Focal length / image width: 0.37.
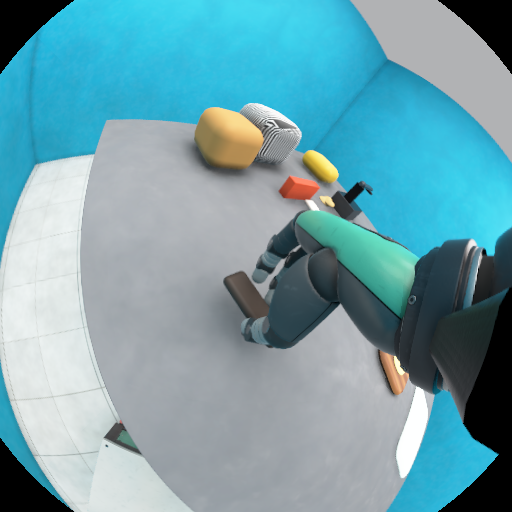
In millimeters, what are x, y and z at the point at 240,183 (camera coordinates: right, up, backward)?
(-38, 179, -444)

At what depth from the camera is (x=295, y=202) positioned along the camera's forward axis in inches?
20.63

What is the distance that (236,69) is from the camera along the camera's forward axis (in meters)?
1.10

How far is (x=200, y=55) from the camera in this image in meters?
0.86

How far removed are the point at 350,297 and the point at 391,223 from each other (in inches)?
99.70

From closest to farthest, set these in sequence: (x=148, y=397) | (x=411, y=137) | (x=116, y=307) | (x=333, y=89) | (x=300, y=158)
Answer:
(x=148, y=397) → (x=116, y=307) → (x=300, y=158) → (x=411, y=137) → (x=333, y=89)

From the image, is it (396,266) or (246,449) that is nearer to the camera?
(396,266)

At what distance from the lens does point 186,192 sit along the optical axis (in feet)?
1.11

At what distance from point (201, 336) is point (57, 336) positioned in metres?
0.96

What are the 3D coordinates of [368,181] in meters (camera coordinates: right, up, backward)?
(1.484, 0.983, -2.056)

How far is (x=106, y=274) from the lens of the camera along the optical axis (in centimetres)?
19.0

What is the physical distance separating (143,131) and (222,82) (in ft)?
4.76

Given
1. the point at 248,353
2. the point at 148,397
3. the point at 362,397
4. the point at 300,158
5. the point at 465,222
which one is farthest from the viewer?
the point at 465,222

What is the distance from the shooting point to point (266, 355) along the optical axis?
23.8 centimetres

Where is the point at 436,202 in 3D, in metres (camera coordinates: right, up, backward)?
(2.087, 0.619, -1.411)

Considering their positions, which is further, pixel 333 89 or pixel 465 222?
pixel 333 89

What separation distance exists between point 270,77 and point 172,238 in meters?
2.04

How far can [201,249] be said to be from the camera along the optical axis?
0.938 feet

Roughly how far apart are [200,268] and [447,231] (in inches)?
100.34

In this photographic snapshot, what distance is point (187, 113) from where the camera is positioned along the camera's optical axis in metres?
1.33

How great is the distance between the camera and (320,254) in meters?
0.10

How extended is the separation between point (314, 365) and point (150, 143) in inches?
23.87

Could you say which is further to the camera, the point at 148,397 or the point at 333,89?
the point at 333,89
